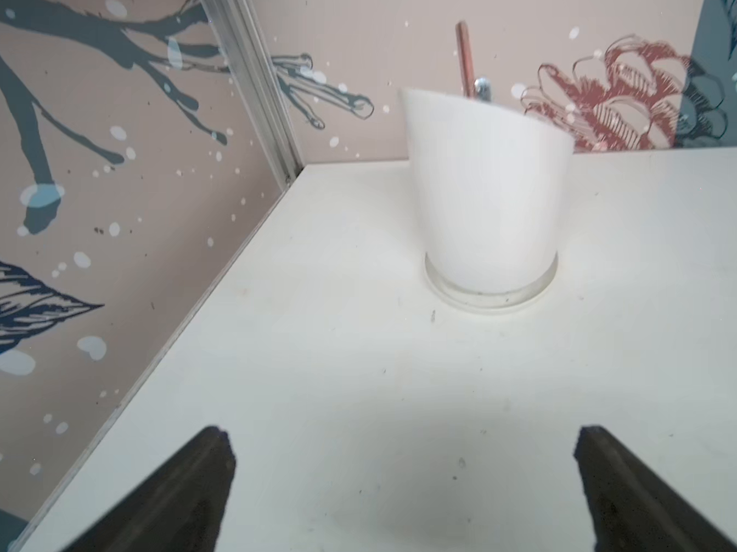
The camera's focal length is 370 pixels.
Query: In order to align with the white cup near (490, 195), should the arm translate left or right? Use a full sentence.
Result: The white cup near (490, 195) lies to the gripper's right.
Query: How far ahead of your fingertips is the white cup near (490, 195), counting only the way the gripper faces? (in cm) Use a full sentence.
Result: The axial distance from the jaws to the white cup near (490, 195) is 14.8 cm.
